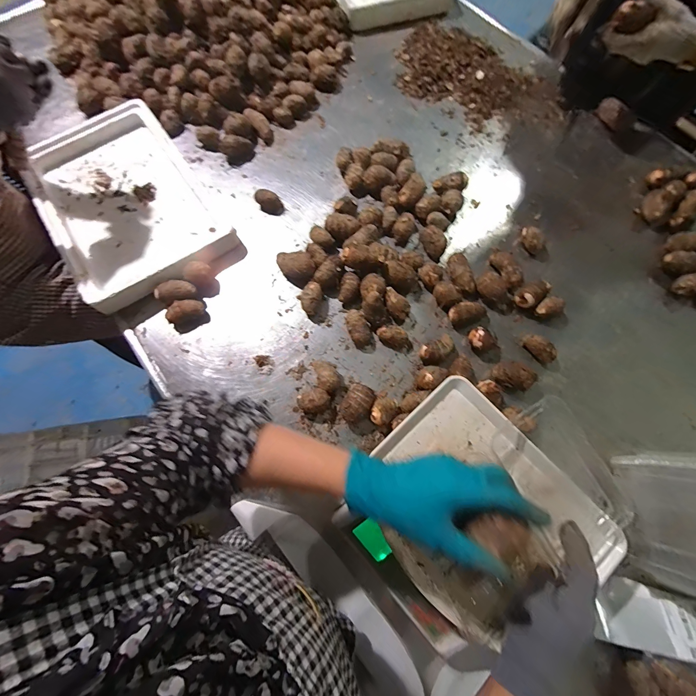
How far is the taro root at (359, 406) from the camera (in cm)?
55.3
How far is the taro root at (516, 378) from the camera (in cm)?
57.2
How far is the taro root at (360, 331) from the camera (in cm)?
60.1
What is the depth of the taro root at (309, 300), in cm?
61.7
